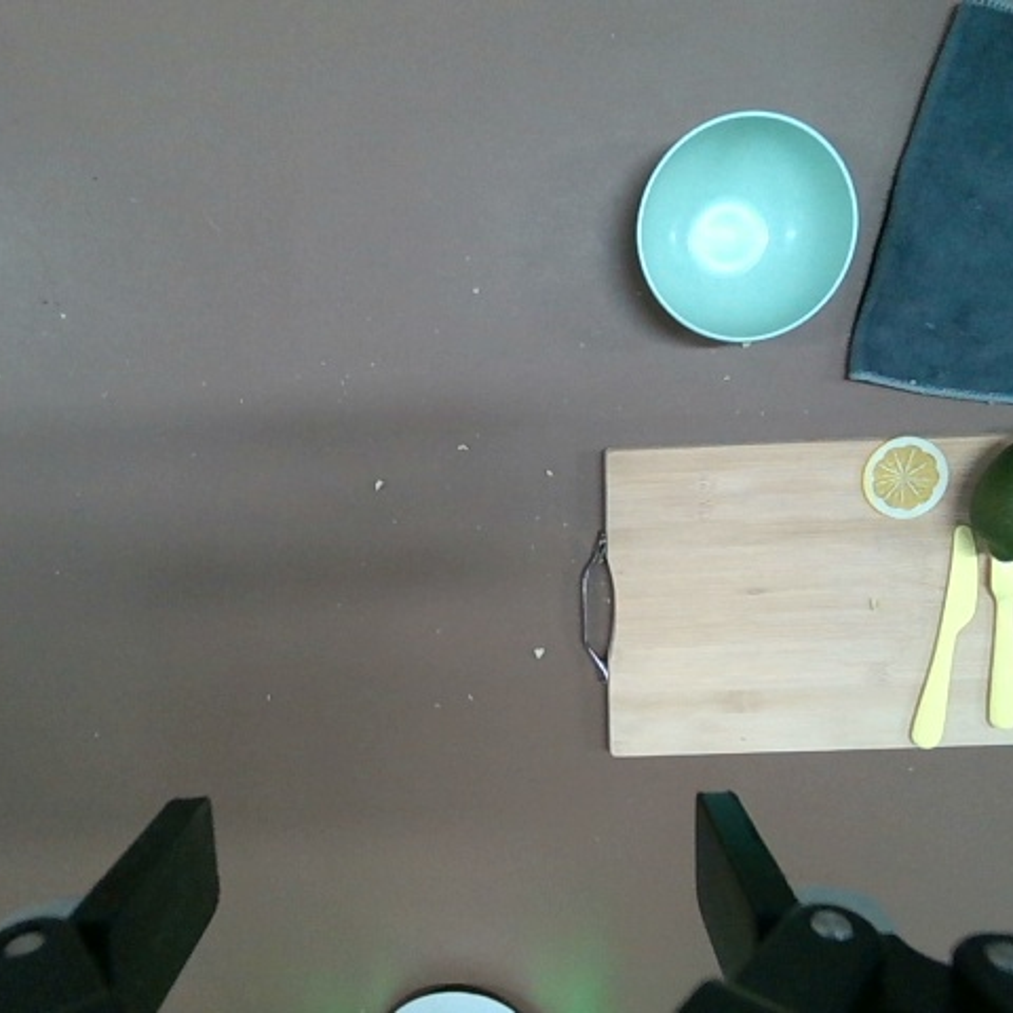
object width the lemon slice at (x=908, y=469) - 6 centimetres
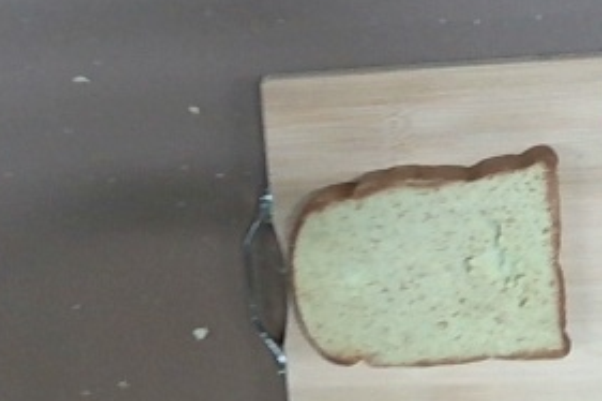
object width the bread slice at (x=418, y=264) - 14 centimetres
